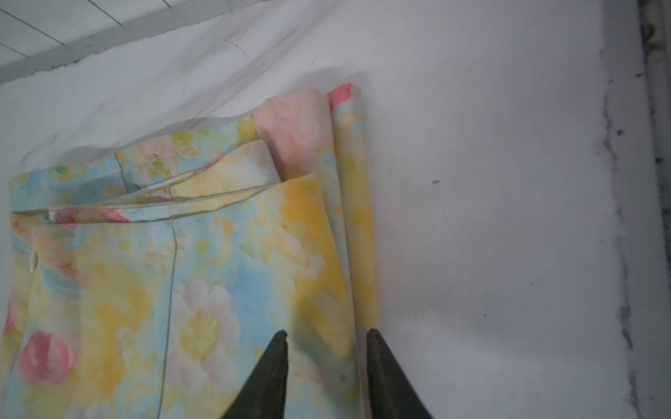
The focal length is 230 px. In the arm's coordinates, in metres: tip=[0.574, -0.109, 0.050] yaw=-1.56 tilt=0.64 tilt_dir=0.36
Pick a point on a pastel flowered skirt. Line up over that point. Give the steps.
Pastel flowered skirt: at (187, 245)
Going straight down, the gripper lands at: (338, 317)
Offset right in the image ~ -0.087 m
Offset up in the image ~ 0.036 m
Image right, in the arm's axes = (cos(yaw), sin(yaw)) = (cos(-1.56), sin(-1.56)) = (0.011, -1.000)
Image up, in the arm's axes = (-sin(yaw), cos(yaw)) = (1.000, 0.011)
Move = offset right * image right + offset up * image up = -0.087 * (0.011, -1.000) + 0.036 * (1.000, 0.011) = (0.035, 0.087) m
New position = tip + move = (0.574, -0.109) + (0.035, 0.087) = (0.609, -0.022) m
Distance to move = sqrt(0.035**2 + 0.087**2) = 0.094 m
Lined up to begin with (within 0.02 m)? 0.094 >= 0.02, so no
